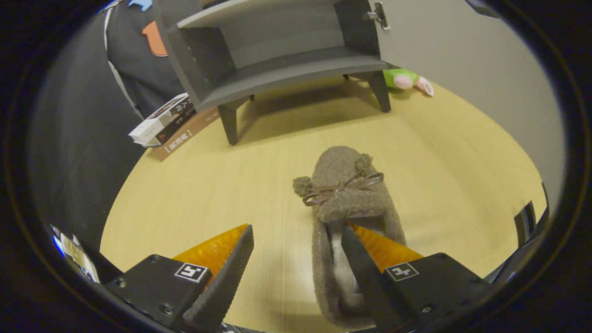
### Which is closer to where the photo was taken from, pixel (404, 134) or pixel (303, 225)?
pixel (303, 225)

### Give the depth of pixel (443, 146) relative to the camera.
9.7 in

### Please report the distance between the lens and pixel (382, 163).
10.3 in

